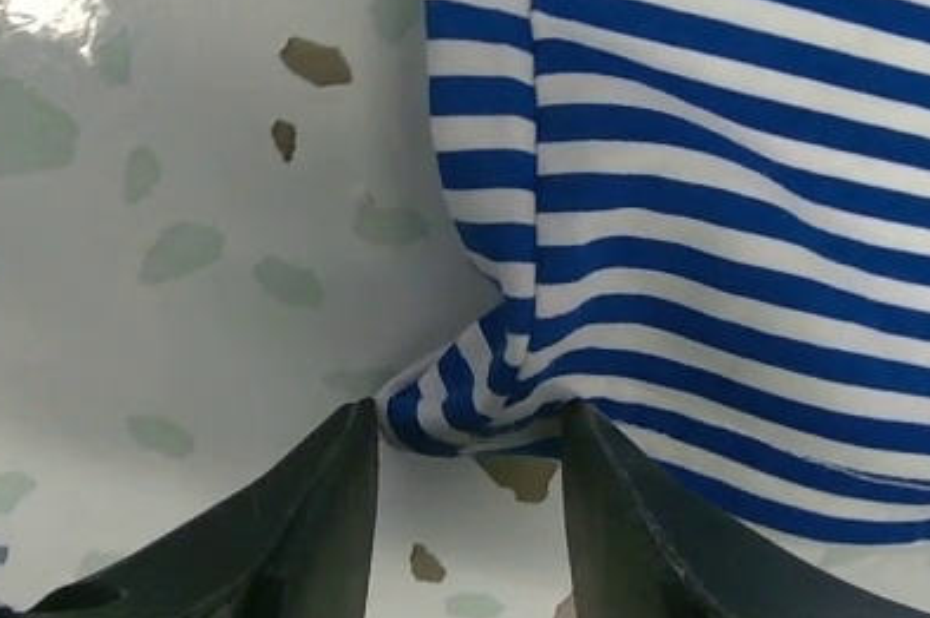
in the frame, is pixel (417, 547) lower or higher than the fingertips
Lower.
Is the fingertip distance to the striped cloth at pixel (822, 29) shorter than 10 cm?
Yes.
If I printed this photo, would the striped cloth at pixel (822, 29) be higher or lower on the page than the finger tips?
Higher.
